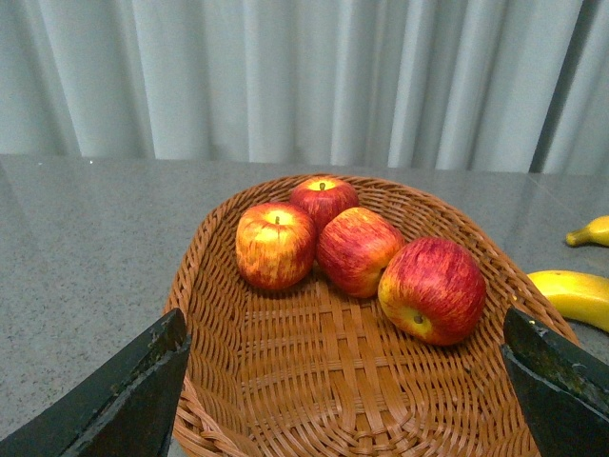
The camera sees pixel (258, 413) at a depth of 0.224 metres.
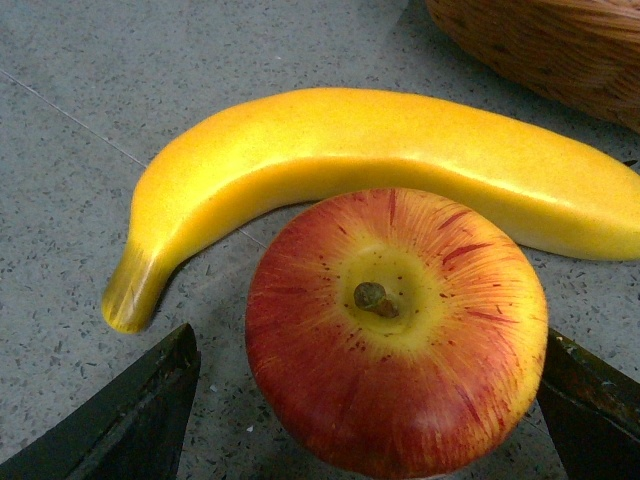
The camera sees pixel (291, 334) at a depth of 0.079 metres.
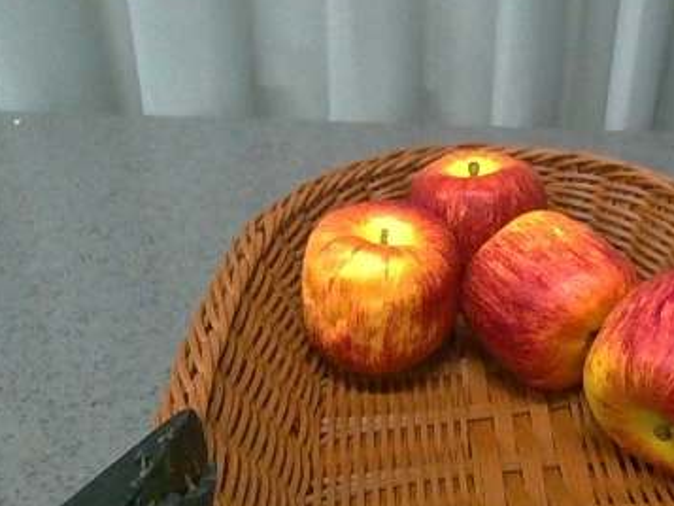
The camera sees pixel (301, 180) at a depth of 0.552 metres.
